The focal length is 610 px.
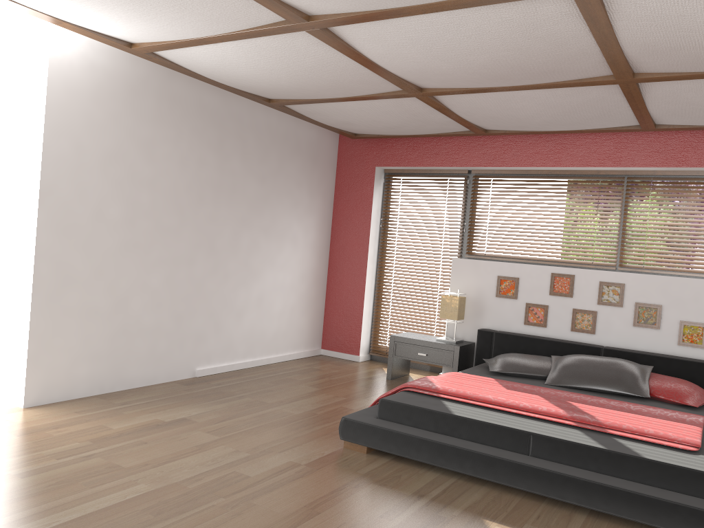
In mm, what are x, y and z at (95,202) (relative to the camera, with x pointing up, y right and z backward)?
(428, -1784, -4237)

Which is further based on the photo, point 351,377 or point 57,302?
point 351,377

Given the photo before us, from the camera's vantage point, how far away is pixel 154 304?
4755mm

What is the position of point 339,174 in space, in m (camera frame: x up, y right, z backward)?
(0.99, -0.14, -6.75)

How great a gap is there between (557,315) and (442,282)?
1279mm

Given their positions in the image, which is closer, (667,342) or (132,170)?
(132,170)

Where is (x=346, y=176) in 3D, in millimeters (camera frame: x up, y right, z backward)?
(964, -57, -6704)

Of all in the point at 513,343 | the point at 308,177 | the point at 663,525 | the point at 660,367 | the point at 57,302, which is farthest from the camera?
the point at 308,177

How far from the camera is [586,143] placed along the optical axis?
541 cm

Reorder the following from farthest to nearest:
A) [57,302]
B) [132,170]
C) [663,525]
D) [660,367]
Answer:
[660,367], [132,170], [57,302], [663,525]

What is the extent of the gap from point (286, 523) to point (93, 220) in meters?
2.63

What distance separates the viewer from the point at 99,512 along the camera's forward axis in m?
2.57

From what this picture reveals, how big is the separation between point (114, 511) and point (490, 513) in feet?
5.59

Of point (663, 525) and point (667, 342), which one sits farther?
point (667, 342)

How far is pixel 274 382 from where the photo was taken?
525 cm

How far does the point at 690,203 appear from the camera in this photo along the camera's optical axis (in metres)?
5.14

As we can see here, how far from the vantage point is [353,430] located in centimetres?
362

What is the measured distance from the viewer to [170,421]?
3.91m

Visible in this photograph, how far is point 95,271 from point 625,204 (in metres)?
4.43

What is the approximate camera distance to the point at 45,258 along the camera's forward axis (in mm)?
3962

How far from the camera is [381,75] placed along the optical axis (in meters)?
4.05

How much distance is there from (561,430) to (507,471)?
1.41 feet

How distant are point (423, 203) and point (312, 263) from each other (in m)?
1.34
